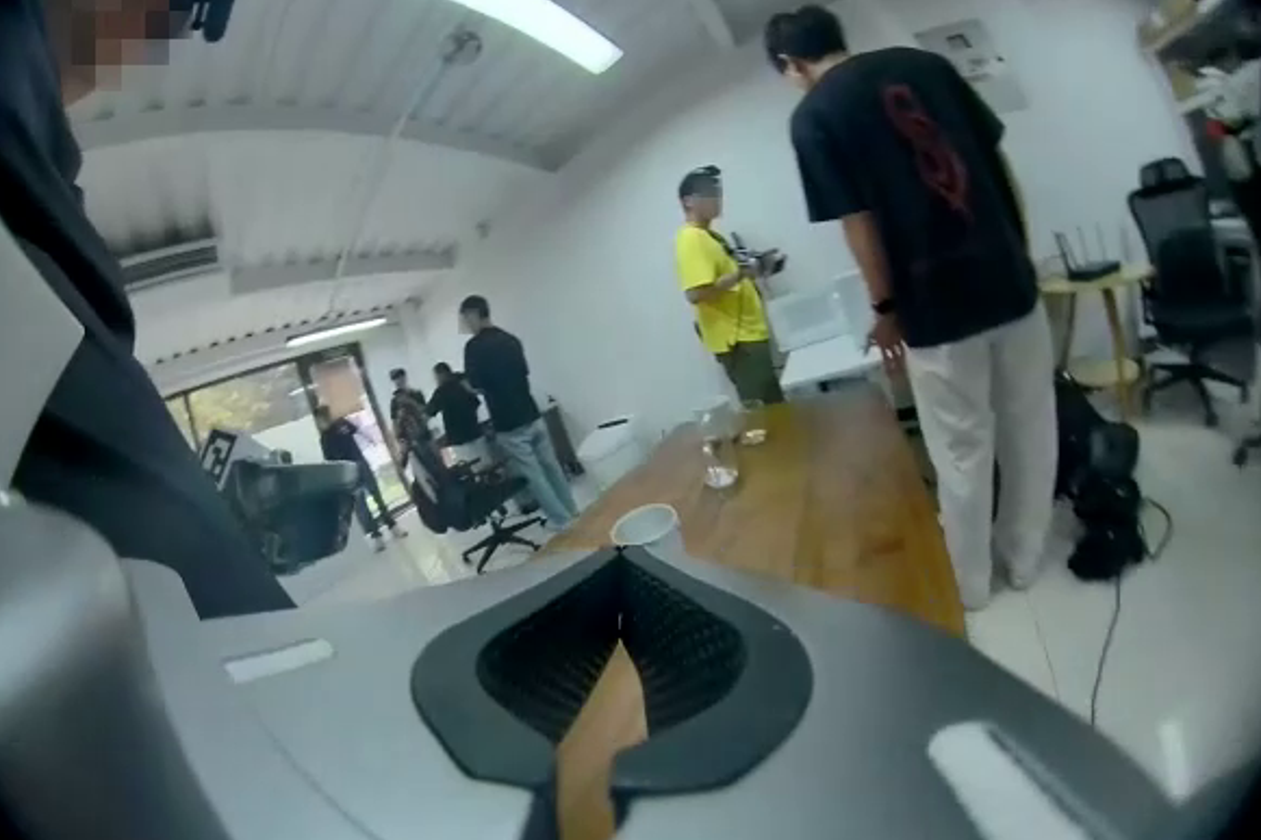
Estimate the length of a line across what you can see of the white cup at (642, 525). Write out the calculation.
Physical span ≈ 8.1 cm
Edges: (610, 537), (678, 514)
Span in pixels = sqrt((678 - 610)^2 + (537 - 514)^2) = 72 px
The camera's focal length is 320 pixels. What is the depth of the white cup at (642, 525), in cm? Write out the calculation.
Depth = focal length * physical span / span in pixels = 320 * 8.1 / 72 = 36.0 cm
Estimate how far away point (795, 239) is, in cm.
172.9
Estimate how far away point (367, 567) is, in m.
2.464
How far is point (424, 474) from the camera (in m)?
1.876
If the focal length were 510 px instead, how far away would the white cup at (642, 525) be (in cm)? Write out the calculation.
Depth = focal length * physical span / span in pixels = 510 * 8.1 / 72 = 57.4 cm
